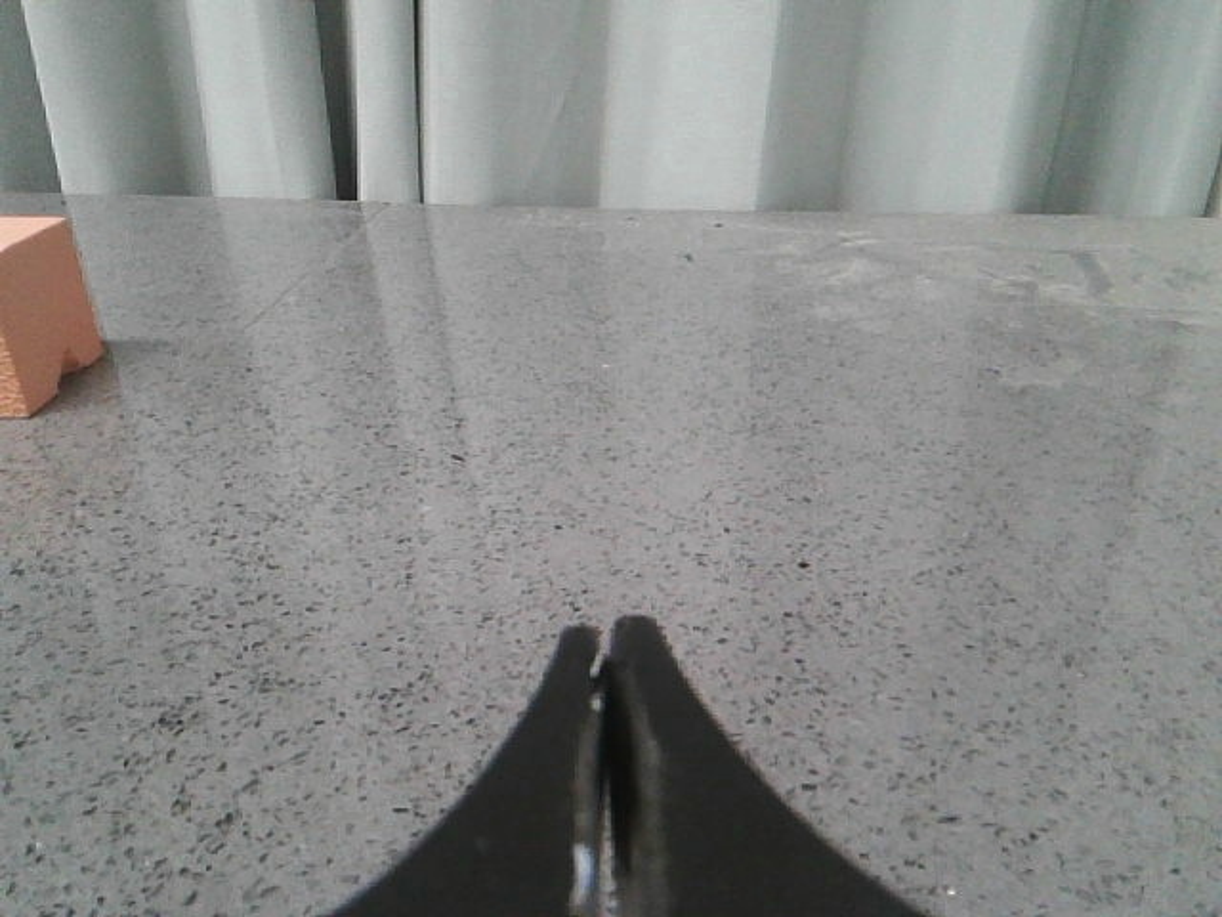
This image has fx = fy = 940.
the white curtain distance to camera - 62.5 centimetres
